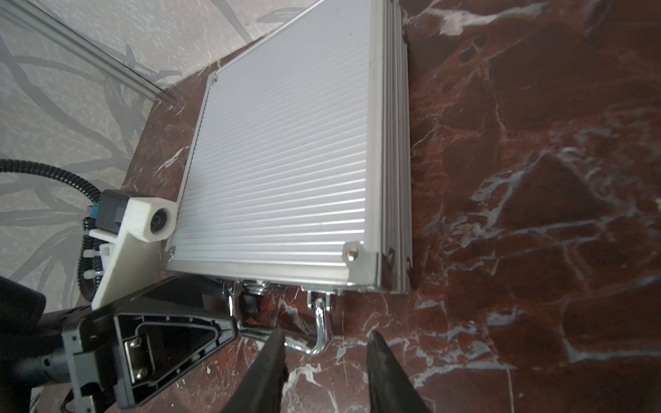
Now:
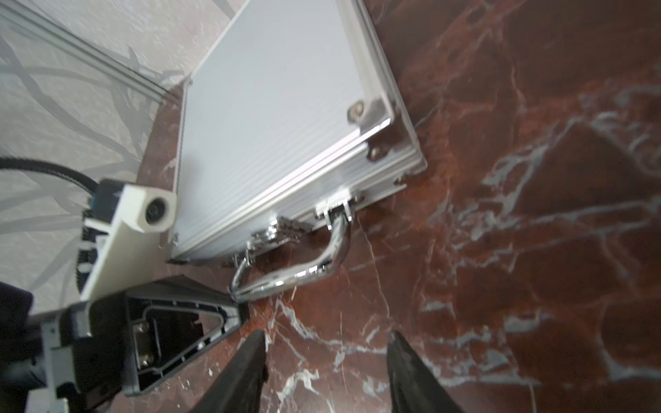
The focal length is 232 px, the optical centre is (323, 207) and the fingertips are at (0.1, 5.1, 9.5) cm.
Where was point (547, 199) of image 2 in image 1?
[523, 215]
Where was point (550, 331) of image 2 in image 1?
[523, 325]
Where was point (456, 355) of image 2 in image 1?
[446, 346]
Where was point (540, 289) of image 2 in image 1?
[516, 289]
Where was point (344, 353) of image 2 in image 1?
[345, 347]
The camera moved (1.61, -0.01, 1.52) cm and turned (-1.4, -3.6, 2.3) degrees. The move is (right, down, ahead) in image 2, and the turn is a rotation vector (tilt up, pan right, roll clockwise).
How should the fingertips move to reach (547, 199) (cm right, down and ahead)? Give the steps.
Same point in image 1: (523, 215)
Lens distortion: small
Corrected for the turn = (523, 215) rotated by (1.4, 3.6, -2.3) degrees = (550, 201)
Shift in x = 550 - 547 = 3 px, too small to triangulate
Depth: about 10.8 cm
Right of the camera = (x - centre x) * depth / focal length = (547 - 323) * 10.8 / 232 = 10.4 cm
Down from the camera = (y - centre y) * depth / focal length = (199 - 207) * 10.8 / 232 = -0.4 cm
From the fingertips = (right, down, depth) - fingertips = (10.4, -0.4, 10.8) - (0.1, 5.1, 9.5) = (10.3, -5.5, 1.3) cm
Between the fingers? no
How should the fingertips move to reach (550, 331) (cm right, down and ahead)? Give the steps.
Same point in image 1: (523, 325)
Lens distortion: small, but non-square pixels can throw off triangulation
Depth: about 9.8 cm
Right of the camera: about 9.7 cm
Down from the camera: about 4.9 cm
From the fingertips = (right, down, depth) - fingertips = (9.7, 4.9, 9.8) - (0.1, 5.1, 9.5) = (9.6, -0.2, 0.3) cm
Between the fingers? no
